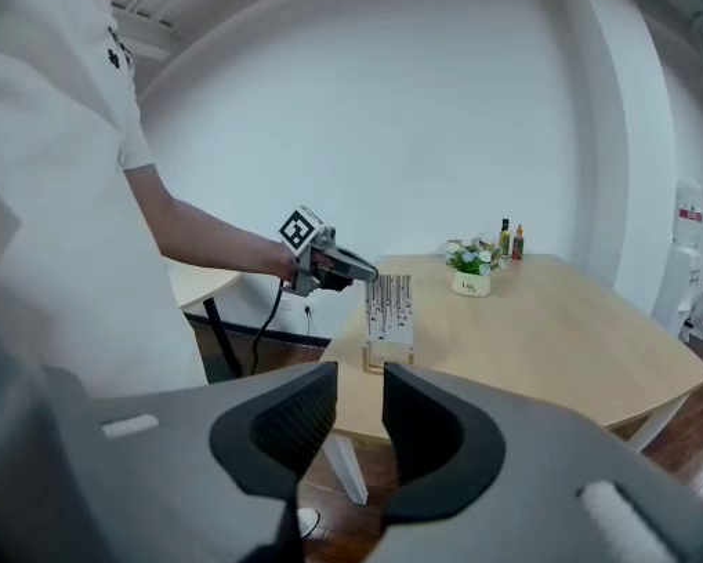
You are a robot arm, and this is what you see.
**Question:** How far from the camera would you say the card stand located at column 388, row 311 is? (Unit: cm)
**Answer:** Seen from the camera, the card stand located at column 388, row 311 lies at a depth of 37.8 centimetres.

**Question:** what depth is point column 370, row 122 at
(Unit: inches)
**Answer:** Looking through the camera, point column 370, row 122 is about 35.5 inches away.

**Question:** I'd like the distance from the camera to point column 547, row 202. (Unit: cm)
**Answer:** Looking through the camera, point column 547, row 202 is about 78.8 centimetres away.

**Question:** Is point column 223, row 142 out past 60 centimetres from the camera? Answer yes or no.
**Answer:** Yes.

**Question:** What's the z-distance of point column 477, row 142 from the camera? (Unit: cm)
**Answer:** The estimated depth of point column 477, row 142 from the camera is 79.7 centimetres.

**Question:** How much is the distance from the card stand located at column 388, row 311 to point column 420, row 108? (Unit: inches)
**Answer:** The segment joining the card stand located at column 388, row 311 and point column 420, row 108 has a length of 41.1 inches.

